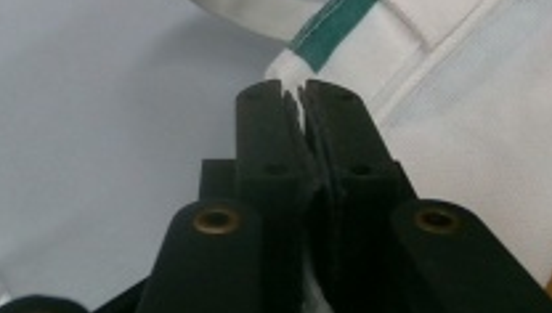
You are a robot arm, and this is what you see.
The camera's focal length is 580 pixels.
Seen from the camera, the spot at pixel (317, 197) lies at a depth of 9 centimetres.
The distance from the camera to the spot at pixel (3, 99) is 24 centimetres.
Checking the spot at pixel (341, 277) against the spot at pixel (250, 62), the one with less depth is the spot at pixel (341, 277).
The spot at pixel (301, 202) sits 8 centimetres from the camera.
